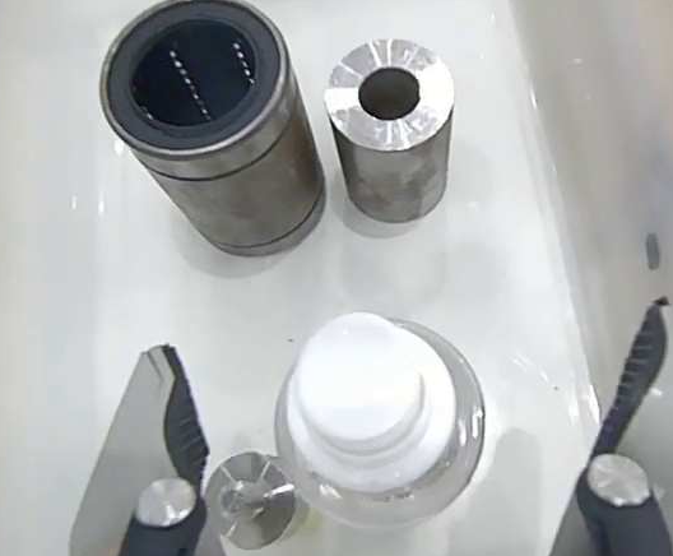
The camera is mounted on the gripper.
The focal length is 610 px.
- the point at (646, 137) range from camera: 15 cm.
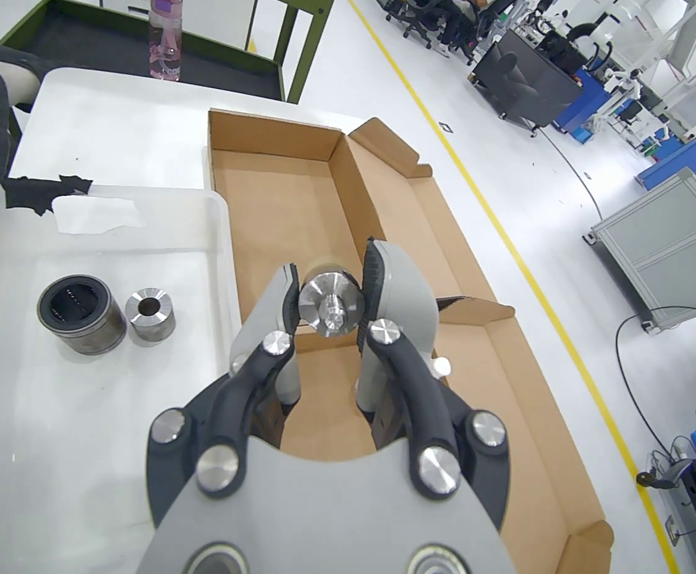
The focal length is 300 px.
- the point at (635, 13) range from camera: 235 cm.
